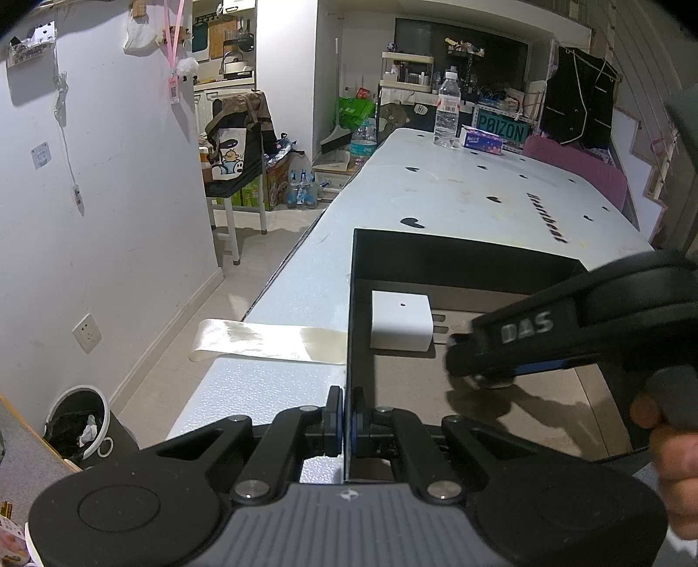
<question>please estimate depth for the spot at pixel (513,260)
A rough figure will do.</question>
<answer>9 inches</answer>
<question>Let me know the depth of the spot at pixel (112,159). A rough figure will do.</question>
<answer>26 inches</answer>
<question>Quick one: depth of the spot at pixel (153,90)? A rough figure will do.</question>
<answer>28 inches</answer>
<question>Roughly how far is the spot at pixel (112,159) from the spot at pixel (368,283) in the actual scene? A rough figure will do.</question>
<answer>36 inches</answer>
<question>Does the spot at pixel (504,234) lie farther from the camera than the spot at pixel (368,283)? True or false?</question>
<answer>True</answer>
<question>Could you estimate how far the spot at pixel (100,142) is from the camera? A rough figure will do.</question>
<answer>24 inches</answer>
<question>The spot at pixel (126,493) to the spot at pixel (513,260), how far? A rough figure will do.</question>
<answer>10 inches</answer>
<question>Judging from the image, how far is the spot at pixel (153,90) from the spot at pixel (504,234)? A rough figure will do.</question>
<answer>42 inches</answer>
